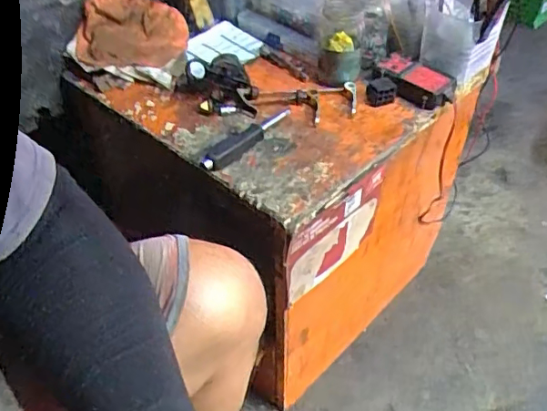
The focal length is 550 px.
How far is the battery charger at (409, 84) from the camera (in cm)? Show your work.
Endpoints: (377, 64), (451, 101)
Physical span ≈ 11.6 cm
Span in the image = √((451 - 377)² + (101 - 64)²) = 83 px
Distance = focal length × physical span / span in the image = 550 × 11.6 / 83 = 76.9 cm
